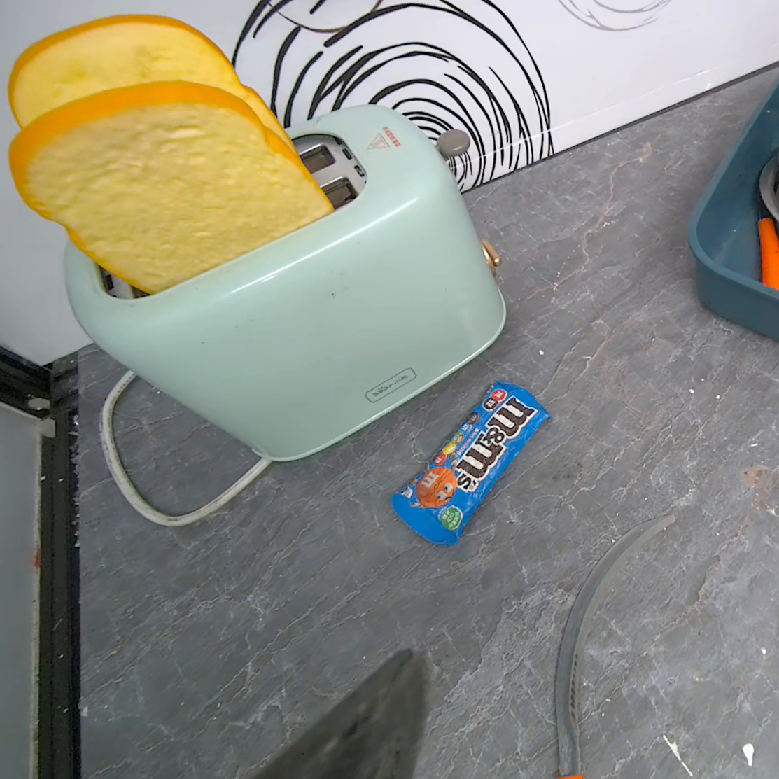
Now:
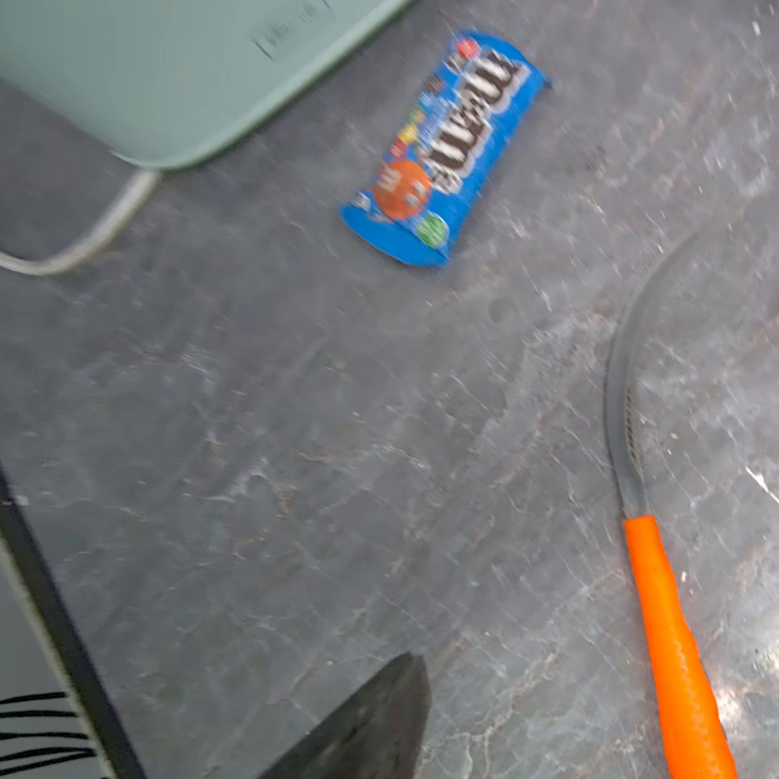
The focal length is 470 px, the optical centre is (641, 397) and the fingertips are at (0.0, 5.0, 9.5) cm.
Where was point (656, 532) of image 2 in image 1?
out of view
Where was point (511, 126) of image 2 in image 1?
[519, 446]
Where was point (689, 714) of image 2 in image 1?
out of view
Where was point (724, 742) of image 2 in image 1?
out of view
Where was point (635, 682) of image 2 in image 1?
out of view
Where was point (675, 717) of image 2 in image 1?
out of view
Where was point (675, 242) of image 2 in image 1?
[624, 537]
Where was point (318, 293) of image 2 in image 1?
[360, 555]
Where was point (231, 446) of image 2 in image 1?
[261, 676]
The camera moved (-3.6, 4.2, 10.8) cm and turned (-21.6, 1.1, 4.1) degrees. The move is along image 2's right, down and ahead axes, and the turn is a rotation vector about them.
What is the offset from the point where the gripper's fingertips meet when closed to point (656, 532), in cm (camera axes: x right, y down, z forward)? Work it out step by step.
Same point in image 1: out of view, so can't triangulate
Estimated depth ~ 23.1 cm
Right of the camera ~ 0.7 cm
Down from the camera ~ 6.2 cm
Offset = (right, down, depth) - fingertips = (0.7, 6.2, 23.1) - (0.0, 5.0, 9.5) = (0.7, 1.2, 13.6) cm
Between the fingers? no
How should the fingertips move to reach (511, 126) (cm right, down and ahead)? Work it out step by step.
Same point in image 1: (519, 446)
Lens distortion: small, but non-square pixels can throw off triangulation
Estimated depth ~ 25.8 cm
Right of the camera ~ -7.2 cm
Down from the camera ~ -14.0 cm
Offset = (right, down, depth) - fingertips = (-7.2, -14.0, 25.8) - (0.0, 5.0, 9.5) = (-7.2, -19.0, 16.3) cm
Between the fingers? no
